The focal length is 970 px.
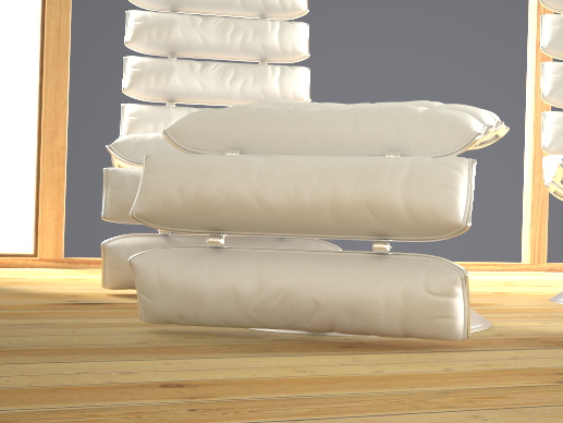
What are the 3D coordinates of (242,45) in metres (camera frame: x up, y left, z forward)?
(0.52, 0.12, 3.03)

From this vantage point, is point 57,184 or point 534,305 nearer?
point 534,305

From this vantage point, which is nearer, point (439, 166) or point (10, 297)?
point (439, 166)

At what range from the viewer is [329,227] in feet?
5.02

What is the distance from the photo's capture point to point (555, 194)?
8.30ft

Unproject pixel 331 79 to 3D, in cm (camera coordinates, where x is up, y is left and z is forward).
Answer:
(50, -19, 362)

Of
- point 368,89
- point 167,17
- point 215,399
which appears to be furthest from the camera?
point 368,89

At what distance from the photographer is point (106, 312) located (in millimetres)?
1949

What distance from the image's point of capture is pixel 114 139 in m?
3.40

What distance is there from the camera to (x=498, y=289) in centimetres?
280

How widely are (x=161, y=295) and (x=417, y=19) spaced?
94.5 inches

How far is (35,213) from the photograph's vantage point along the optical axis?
3354 mm

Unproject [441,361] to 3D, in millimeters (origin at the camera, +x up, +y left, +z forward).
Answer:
(-214, -228, 1363)

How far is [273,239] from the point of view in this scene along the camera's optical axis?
2.38m

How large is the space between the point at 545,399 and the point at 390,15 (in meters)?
2.77

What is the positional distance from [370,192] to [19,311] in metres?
0.82

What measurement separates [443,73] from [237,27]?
105cm

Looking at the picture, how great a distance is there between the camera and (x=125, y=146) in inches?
93.3

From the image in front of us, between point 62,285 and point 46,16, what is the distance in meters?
1.11

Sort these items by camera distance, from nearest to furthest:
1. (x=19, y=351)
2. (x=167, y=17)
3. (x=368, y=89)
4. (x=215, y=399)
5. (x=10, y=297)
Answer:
1. (x=215, y=399)
2. (x=19, y=351)
3. (x=10, y=297)
4. (x=167, y=17)
5. (x=368, y=89)

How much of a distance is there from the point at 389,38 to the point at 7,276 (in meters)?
1.67

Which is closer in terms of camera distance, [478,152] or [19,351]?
[19,351]

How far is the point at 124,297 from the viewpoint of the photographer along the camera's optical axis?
2297 millimetres
